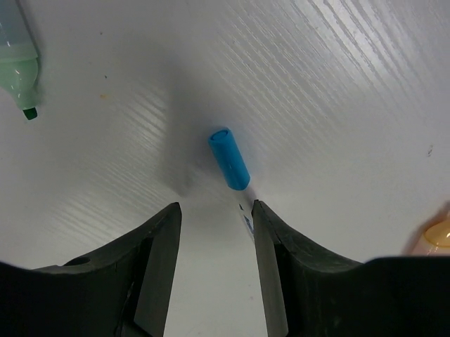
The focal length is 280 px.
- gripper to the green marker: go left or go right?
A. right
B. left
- B
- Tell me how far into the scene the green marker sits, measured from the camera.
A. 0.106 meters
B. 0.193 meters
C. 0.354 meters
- A
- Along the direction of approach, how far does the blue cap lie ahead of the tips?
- 0.013 meters
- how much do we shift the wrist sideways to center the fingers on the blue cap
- Right 0.003 meters
